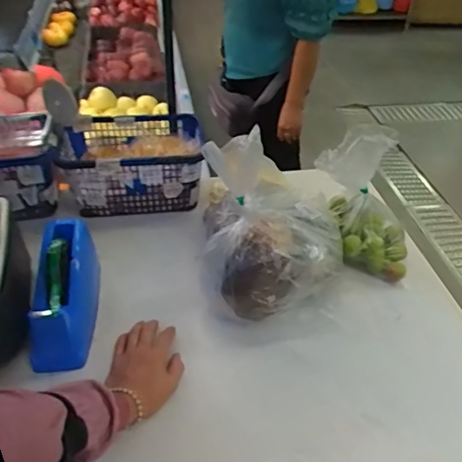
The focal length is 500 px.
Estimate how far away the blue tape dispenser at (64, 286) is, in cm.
72.9
